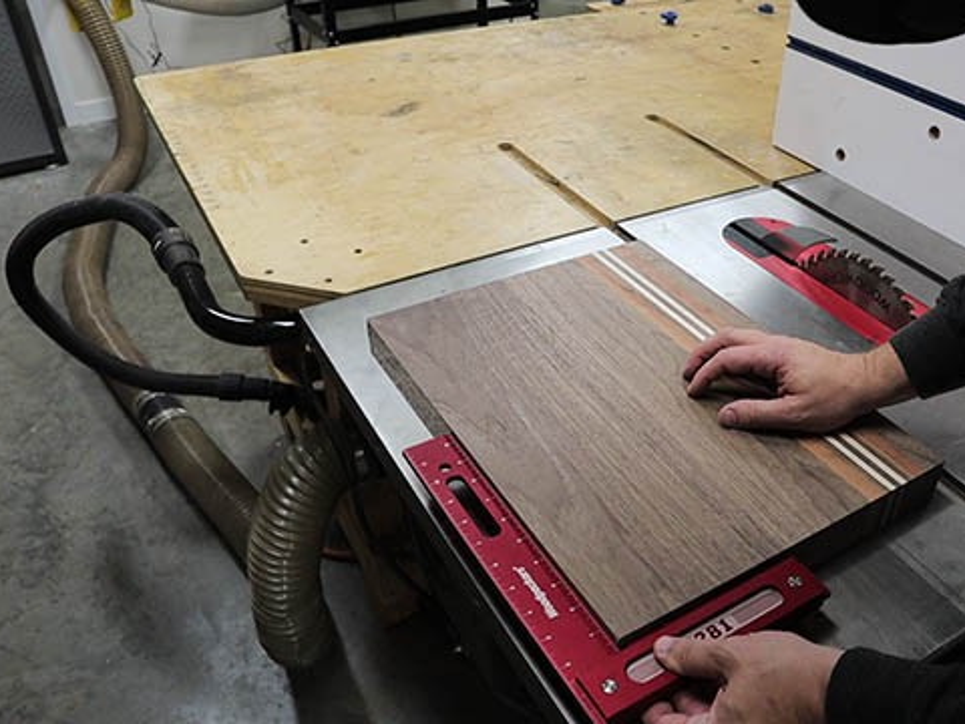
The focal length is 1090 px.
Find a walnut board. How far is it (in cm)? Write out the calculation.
Position in the image: (632, 435)
Endpoints: (374, 318), (853, 539)
Apparent span = √((853 − 374)² + (539 − 318)²) = 528 px
Real span ≈ 48.7 cm
Distance = focal length × real span ÷ apparent span = 1090 × 48.7 ÷ 528 = 100.5 cm
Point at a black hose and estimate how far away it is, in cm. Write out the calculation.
Position in the image: (173, 266)
Endpoints: (23, 228), (294, 395)
Apparent span = √((294 − 23)² + (395 − 228)²) = 318 px
Real span ≈ 40.6 cm
Distance = focal length × real span ÷ apparent span = 1090 × 40.6 ÷ 318 = 139.2 cm
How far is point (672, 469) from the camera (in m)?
0.984
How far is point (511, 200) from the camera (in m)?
1.434
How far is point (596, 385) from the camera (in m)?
1.067
